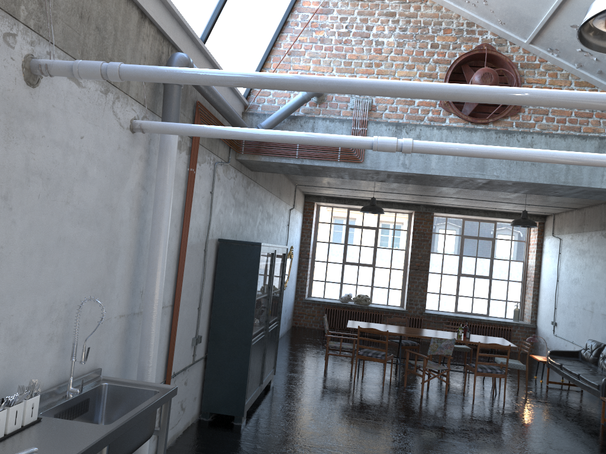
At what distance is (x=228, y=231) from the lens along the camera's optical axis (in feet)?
24.0

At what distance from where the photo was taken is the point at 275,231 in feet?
36.3

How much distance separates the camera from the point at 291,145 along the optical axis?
7185 millimetres

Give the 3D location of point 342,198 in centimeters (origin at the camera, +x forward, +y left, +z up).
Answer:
(1537, -115, 82)

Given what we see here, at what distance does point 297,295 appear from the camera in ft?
50.7

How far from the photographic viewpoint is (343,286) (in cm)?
1610

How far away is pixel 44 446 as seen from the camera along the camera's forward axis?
2.61 m

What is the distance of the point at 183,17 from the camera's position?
4.75 metres

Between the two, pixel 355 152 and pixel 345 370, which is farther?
pixel 345 370

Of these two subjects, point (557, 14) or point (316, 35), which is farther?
point (316, 35)

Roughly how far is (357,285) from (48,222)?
13362mm

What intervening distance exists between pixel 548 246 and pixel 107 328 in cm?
1304

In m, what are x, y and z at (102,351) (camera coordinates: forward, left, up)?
(4.00, 1.53, -0.95)

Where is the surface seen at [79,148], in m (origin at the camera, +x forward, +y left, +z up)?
(3.42, 1.46, 0.51)

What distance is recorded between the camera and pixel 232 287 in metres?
6.66

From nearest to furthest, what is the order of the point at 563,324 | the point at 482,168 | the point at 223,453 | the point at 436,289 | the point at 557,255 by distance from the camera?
1. the point at 223,453
2. the point at 482,168
3. the point at 563,324
4. the point at 557,255
5. the point at 436,289

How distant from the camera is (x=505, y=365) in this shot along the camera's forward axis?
9.04 meters

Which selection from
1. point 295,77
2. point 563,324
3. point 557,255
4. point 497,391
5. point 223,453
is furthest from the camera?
point 557,255

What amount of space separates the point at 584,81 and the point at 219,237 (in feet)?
17.1

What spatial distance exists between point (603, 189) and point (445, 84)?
208 inches

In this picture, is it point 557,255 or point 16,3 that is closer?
point 16,3

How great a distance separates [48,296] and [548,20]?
608cm

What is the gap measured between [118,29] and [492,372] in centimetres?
801
